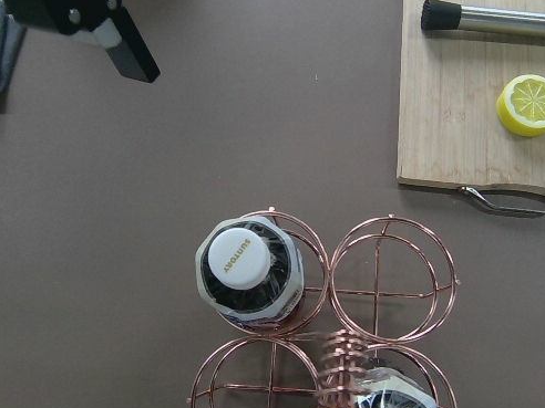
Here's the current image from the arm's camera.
Where along the depth axis is the surface at [288, 48], counting from the camera (centimeters)? Roughly is fine.
=> 55 cm
What's the as-the-crow-flies distance from the surface at [533, 364] to the surface at [121, 351] (centimeters)? Roughly is fine.
=> 37 cm
Which lies at a shorter distance from the camera: the surface at [61, 327] or the surface at [111, 46]?
=> the surface at [111, 46]
what is distance of the surface at [121, 351] to the camera
Answer in centimeters. Roughly is fine.
=> 46 cm
What's the depth of the surface at [371, 94] in this frame (centimeters)? Roughly is fine.
=> 53 cm
